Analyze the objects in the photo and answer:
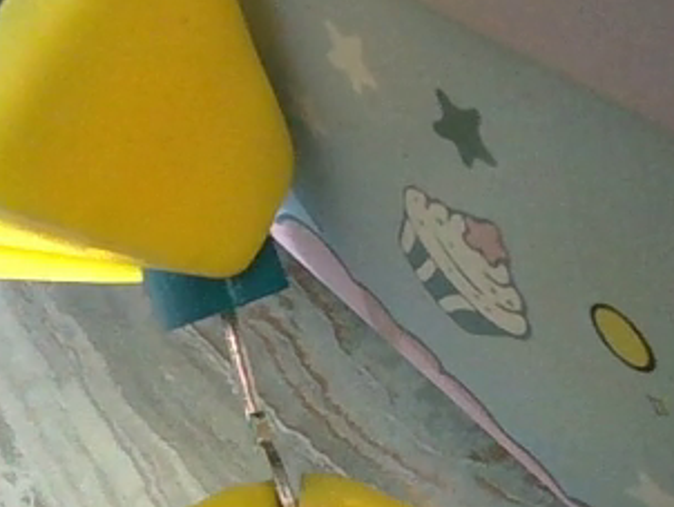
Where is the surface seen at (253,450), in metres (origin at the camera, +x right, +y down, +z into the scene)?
(-0.013, 0.030, 0.138)

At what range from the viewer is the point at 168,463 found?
139mm

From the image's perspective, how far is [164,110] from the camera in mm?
67

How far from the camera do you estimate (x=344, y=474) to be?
0.438 ft

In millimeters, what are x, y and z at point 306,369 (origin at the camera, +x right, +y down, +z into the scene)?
(-5, 19, 143)

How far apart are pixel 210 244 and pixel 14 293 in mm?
95

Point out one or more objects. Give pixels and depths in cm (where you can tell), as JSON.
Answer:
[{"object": "thin key", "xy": [257, 409]}, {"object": "teal padlock", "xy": [213, 293], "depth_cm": 9.3}]

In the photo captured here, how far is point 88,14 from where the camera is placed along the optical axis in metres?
0.056

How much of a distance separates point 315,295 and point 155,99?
0.087m

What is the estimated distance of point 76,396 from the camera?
0.147 meters

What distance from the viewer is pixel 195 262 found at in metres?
0.078

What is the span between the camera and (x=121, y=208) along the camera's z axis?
66 millimetres

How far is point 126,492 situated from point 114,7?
0.322ft

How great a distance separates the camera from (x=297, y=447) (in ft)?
0.448
